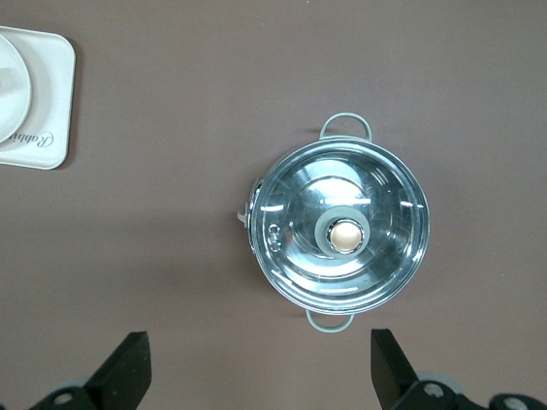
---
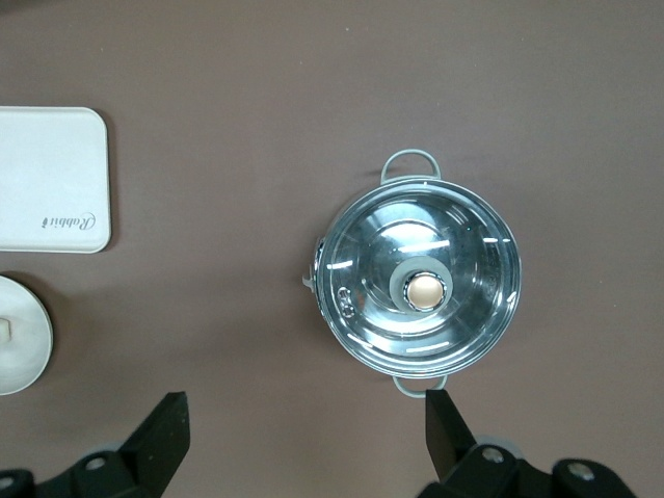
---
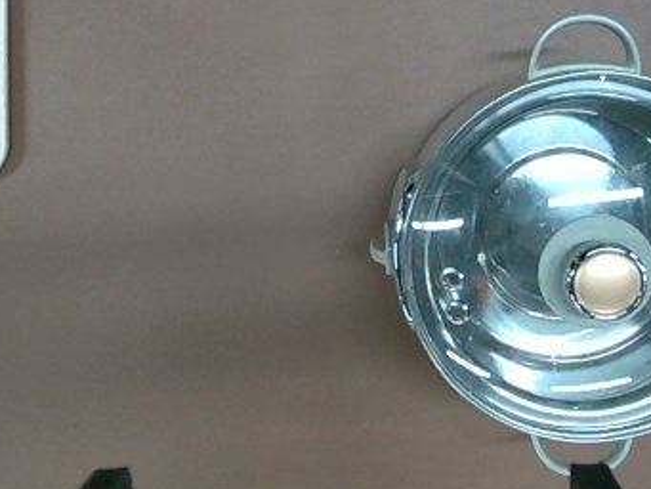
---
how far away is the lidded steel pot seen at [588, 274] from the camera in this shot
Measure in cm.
roughly 41.1 centimetres
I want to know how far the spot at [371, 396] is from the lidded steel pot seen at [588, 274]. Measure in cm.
roughly 27.1 centimetres
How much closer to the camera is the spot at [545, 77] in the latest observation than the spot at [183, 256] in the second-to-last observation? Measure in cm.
17.5 centimetres
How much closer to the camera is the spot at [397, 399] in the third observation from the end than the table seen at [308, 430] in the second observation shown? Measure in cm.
53.1 centimetres
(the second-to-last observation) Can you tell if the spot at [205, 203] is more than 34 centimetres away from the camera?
yep
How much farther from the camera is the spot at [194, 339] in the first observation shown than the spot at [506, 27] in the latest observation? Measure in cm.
10.4 centimetres
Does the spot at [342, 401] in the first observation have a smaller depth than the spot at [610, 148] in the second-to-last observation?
nope
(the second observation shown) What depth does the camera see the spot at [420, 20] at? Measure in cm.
roughly 56.6 centimetres
